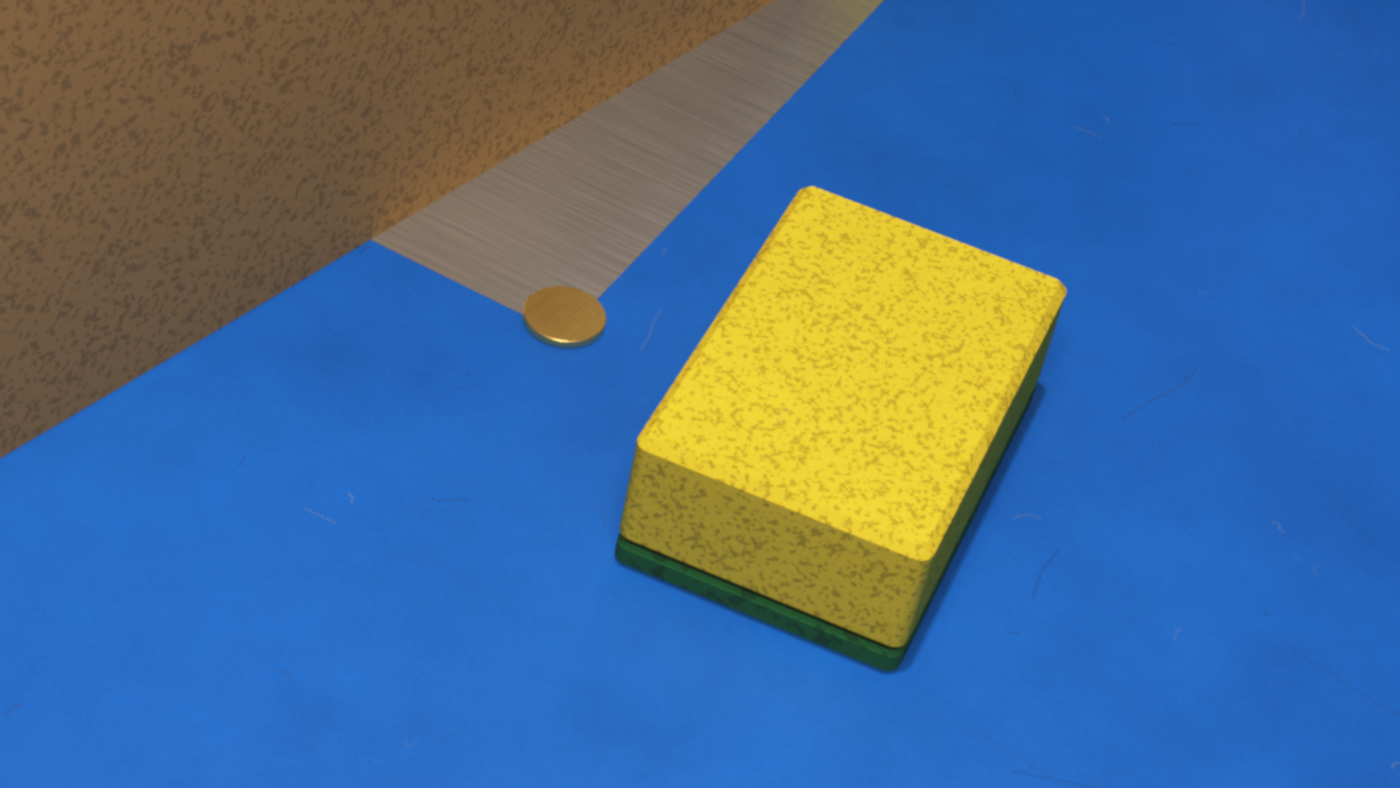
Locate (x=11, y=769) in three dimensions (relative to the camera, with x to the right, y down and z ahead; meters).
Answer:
(-0.123, 0.067, 0.522)

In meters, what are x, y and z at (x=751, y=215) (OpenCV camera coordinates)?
(0.012, -0.041, 0.671)

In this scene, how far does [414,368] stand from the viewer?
616mm

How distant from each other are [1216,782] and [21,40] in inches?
10.39

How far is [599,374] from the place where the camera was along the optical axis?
62.3 cm

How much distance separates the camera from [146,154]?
56.1cm

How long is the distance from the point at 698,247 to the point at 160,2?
0.529 ft

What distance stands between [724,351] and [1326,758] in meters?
0.143

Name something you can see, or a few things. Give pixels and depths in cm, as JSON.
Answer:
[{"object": "coin", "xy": [564, 316], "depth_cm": 63.2}]

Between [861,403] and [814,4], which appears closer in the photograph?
[861,403]

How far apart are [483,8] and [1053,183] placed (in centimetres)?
15.2

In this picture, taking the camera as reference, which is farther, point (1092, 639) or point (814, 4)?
point (814, 4)

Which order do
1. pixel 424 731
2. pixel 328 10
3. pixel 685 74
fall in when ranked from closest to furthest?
pixel 424 731, pixel 328 10, pixel 685 74

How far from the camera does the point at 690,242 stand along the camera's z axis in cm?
66.0

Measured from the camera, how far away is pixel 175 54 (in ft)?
1.808

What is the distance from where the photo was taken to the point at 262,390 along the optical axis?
23.76 inches

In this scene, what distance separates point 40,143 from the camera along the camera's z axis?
0.533 metres

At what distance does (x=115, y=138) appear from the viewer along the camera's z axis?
550mm
